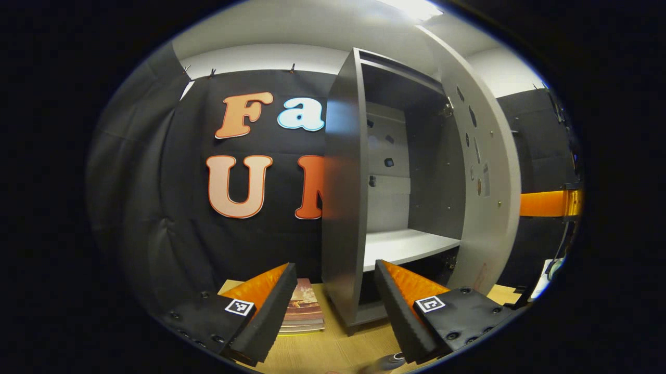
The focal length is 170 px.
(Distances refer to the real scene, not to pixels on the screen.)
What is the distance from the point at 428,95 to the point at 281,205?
768 millimetres

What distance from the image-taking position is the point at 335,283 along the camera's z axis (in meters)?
0.40

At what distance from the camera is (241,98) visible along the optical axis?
0.64 metres

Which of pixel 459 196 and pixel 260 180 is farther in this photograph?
pixel 260 180

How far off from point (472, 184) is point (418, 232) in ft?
0.94

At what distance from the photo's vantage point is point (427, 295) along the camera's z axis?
0.07 meters

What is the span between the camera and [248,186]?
0.64m

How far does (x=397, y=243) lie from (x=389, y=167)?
34.3 centimetres

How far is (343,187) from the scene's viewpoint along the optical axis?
0.38 m

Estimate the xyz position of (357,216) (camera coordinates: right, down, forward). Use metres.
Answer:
(0.046, 0.053, 0.285)

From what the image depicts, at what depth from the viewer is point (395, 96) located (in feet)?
1.73

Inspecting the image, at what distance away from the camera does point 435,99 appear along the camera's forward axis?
1.472 feet

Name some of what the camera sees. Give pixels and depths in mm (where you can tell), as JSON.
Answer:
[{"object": "silver bottle", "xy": [387, 362]}, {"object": "grey cabinet", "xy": [343, 208], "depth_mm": 367}]

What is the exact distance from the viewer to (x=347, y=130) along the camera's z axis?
354mm

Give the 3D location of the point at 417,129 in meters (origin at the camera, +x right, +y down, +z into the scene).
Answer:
(0.362, -0.289, 0.594)

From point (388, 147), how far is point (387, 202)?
0.25m

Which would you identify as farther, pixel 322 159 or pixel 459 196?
pixel 322 159

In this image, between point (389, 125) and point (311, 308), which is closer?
point (311, 308)
